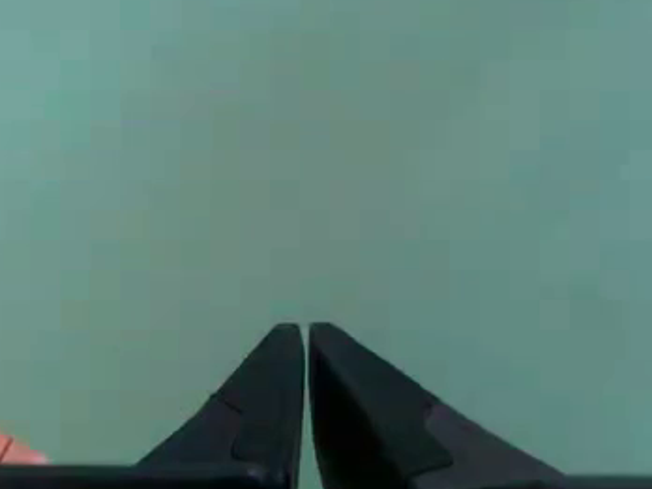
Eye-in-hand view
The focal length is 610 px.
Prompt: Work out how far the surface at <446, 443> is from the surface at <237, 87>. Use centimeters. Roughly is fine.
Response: Around 11 centimeters.

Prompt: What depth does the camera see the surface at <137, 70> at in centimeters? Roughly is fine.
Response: Around 15 centimeters.

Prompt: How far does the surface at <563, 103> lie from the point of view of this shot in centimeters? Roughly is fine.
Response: Around 14 centimeters.

